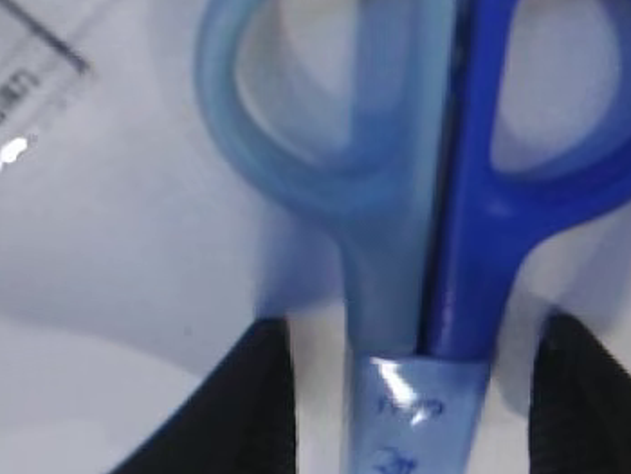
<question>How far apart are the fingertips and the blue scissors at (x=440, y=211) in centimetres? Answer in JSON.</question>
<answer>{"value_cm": 2.7}</answer>
